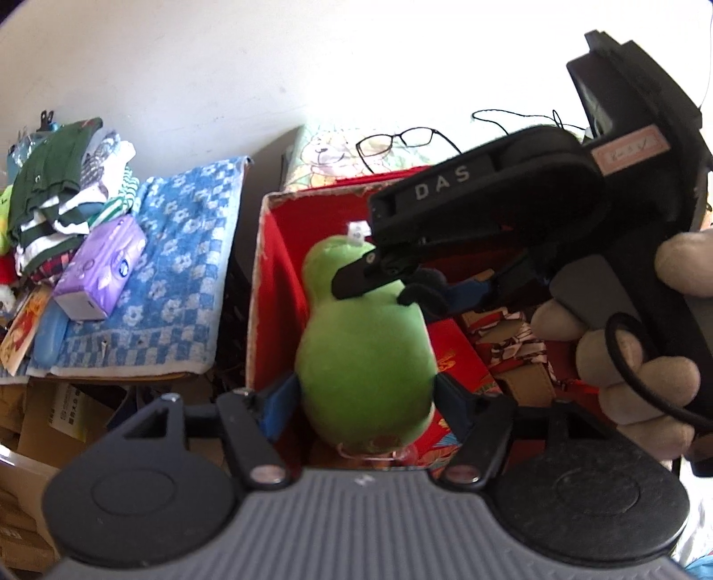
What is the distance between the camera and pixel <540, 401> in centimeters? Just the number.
19.9
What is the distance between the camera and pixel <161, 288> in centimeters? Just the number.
36.7
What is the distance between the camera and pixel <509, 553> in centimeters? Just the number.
3.7
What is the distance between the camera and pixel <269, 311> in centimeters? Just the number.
17.5
